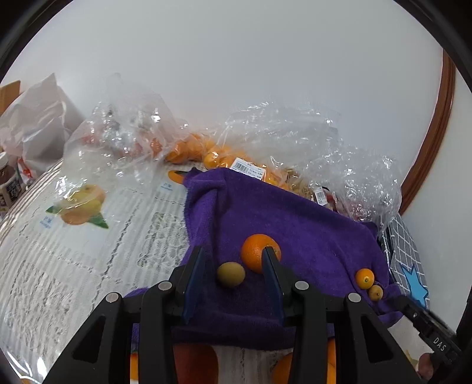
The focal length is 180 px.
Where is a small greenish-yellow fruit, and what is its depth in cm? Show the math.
Pixel: (231, 275)
Edges: (216, 275), (245, 275)
Span in the image = 245 - 216 = 29 px
Real span ≈ 2.5 cm
Depth = focal length × real span / span in the image = 180 × 2.5 / 29 = 15.5 cm
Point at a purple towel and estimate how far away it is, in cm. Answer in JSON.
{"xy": [295, 224], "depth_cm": 27.5}
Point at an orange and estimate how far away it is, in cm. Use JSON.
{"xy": [257, 251], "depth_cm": 16.5}
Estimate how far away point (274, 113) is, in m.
0.314
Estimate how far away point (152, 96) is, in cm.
21.2
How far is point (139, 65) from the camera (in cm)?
27.0
